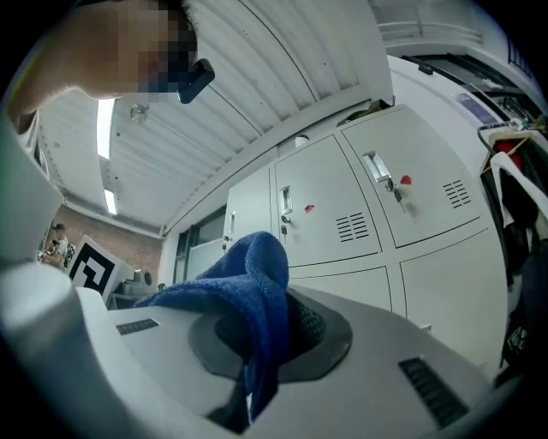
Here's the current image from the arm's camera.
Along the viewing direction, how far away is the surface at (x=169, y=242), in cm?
313.3 centimeters
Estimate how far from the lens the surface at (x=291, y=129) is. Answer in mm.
1222 millimeters
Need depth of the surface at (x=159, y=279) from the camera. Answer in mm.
2962 millimeters
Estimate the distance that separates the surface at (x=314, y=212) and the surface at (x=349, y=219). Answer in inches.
3.9 inches
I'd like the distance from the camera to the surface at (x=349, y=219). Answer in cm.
29.2 centimeters
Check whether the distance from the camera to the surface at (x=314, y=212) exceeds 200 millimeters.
yes
